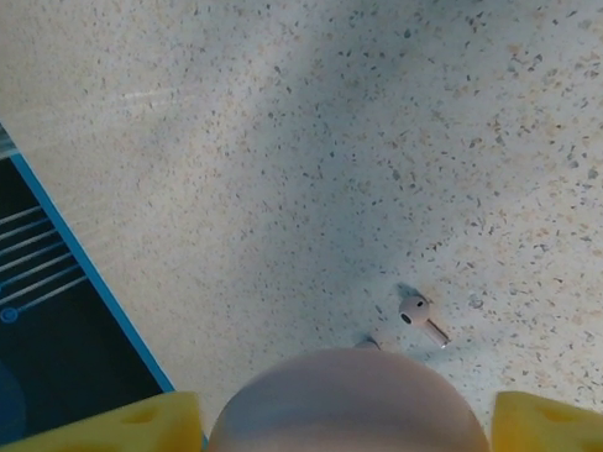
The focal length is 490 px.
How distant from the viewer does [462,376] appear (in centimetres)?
24.9

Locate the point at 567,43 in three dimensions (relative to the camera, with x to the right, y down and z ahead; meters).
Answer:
(0.089, -0.061, 0.155)

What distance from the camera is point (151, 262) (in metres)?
0.471

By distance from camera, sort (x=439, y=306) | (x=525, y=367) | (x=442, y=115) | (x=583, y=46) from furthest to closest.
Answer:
1. (x=439, y=306)
2. (x=525, y=367)
3. (x=442, y=115)
4. (x=583, y=46)

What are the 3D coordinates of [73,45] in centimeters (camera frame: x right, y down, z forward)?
(-18.0, -14.3, 39.8)

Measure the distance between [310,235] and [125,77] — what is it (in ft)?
0.623

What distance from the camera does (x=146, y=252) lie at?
468 millimetres

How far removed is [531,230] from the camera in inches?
7.49

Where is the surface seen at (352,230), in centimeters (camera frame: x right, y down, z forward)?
(2.8, 0.2, 26.3)

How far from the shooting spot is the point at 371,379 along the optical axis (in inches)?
3.47

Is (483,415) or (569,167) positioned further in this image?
(483,415)

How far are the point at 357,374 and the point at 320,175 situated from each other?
0.600 feet

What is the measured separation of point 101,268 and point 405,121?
470 millimetres

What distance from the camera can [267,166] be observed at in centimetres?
29.1

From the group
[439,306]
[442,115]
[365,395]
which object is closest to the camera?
[365,395]

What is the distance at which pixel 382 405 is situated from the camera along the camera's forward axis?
0.282 ft

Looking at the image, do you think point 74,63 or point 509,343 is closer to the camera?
point 509,343

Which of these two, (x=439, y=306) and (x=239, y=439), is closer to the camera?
(x=239, y=439)

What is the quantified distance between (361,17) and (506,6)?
2.50 inches

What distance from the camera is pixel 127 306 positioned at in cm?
57.3

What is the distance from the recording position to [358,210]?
0.833ft

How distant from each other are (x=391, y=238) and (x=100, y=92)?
27.9 cm
